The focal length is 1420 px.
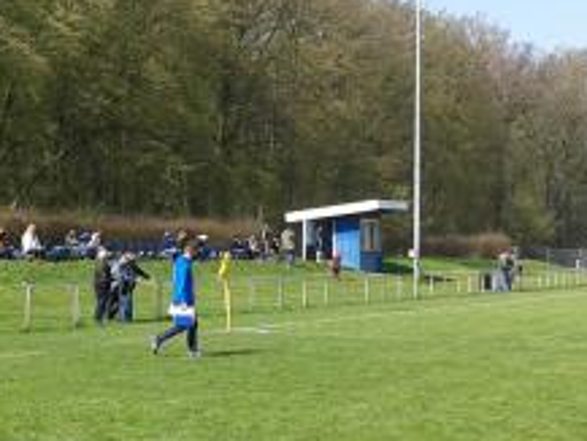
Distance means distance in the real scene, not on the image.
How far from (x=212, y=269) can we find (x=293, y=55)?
27057 millimetres

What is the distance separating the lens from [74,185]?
67.8 meters

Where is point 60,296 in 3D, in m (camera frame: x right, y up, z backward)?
(-6.20, -2.02, -37.71)

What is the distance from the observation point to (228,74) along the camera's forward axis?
75589 millimetres

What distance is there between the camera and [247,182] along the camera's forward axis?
7839 centimetres

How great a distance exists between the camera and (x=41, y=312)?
32656 millimetres

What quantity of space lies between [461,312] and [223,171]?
4052 centimetres

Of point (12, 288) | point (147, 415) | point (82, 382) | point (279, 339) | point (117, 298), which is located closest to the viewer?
point (147, 415)

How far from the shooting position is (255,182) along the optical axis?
259 ft

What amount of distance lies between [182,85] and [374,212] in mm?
13356

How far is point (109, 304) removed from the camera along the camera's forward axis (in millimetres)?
30224

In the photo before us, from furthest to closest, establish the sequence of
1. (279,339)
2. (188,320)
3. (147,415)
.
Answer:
(279,339)
(188,320)
(147,415)

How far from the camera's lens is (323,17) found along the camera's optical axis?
8002 centimetres

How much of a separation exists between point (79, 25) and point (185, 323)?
132 feet

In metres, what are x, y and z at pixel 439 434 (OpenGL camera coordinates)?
(1.37, -2.01, -13.41)

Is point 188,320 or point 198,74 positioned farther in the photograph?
point 198,74

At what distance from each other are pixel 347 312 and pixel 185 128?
3587 centimetres

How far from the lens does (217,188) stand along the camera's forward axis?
254 feet

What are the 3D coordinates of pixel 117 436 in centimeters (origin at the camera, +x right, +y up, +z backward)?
(-156, -192, -1259)

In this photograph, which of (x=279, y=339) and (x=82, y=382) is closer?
(x=82, y=382)

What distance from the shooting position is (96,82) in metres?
63.3

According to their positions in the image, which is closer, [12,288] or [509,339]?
[509,339]

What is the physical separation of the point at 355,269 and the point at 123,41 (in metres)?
14.9
